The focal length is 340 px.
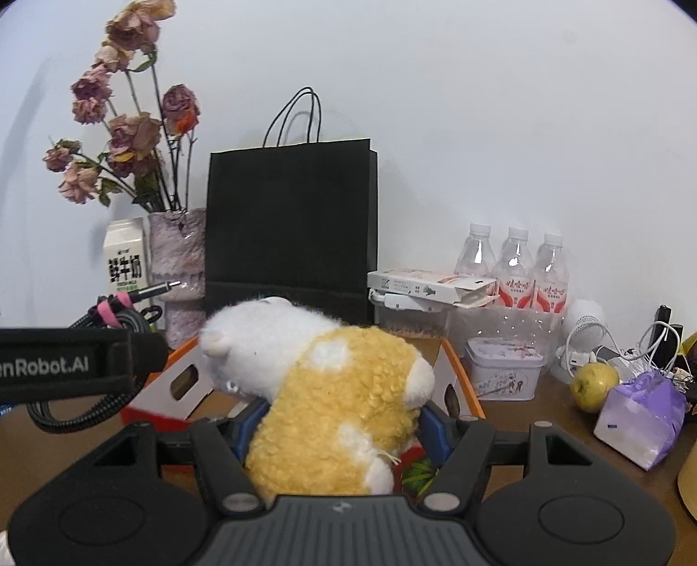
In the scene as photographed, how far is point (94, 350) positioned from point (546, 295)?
0.526m

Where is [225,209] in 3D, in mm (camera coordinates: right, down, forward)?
(-177, -111, 469)

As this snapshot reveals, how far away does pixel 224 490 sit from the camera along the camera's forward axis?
54mm

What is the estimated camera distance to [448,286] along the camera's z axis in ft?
1.293

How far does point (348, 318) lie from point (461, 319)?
0.170 metres

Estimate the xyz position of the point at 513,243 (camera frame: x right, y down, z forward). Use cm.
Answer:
(25.0, -6.6, 47.7)

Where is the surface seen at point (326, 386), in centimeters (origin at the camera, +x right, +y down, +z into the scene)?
(-0.7, 3.4, 11.0)

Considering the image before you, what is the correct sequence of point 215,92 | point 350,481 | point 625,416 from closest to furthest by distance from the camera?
1. point 350,481
2. point 625,416
3. point 215,92

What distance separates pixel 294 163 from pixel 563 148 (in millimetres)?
425

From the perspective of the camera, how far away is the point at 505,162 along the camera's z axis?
47.5cm

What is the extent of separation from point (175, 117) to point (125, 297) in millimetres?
330

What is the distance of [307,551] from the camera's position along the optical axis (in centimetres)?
3.9

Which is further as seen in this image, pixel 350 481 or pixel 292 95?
pixel 292 95

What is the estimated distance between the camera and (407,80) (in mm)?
479

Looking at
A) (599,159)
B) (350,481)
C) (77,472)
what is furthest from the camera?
(599,159)

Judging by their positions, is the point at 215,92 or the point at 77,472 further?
the point at 215,92

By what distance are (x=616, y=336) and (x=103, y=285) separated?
111.6 centimetres

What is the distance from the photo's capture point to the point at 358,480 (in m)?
0.083

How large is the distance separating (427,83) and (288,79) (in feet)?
0.771

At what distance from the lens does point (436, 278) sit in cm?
43.0

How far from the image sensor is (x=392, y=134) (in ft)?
1.655

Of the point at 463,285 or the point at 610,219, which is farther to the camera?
the point at 610,219

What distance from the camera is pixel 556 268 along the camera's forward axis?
45.6 centimetres
